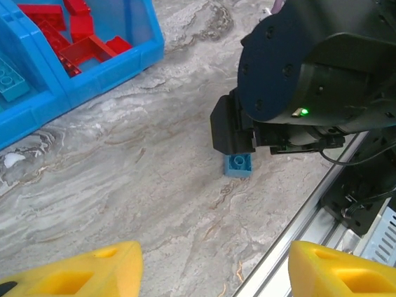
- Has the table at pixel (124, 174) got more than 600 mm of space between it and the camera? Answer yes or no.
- No
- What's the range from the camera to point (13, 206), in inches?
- Approximately 12.2 in.
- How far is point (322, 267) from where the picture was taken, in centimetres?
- Roughly 6.8 cm from the viewpoint.
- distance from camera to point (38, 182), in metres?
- 0.325 m.
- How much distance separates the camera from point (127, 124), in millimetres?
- I'd say 381 mm.
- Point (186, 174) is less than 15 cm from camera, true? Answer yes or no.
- No
